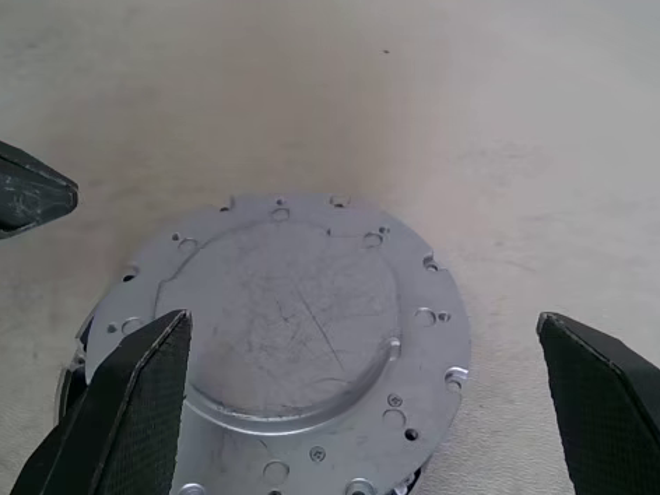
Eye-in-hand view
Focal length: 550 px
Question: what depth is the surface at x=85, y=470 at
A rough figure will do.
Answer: ~6 cm.

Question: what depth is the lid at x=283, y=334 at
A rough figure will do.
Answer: ~13 cm.

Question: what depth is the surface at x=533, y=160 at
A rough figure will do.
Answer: ~21 cm.

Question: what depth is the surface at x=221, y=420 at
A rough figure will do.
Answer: ~12 cm.

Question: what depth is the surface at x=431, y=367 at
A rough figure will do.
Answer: ~13 cm.

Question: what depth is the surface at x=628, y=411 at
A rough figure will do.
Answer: ~7 cm.

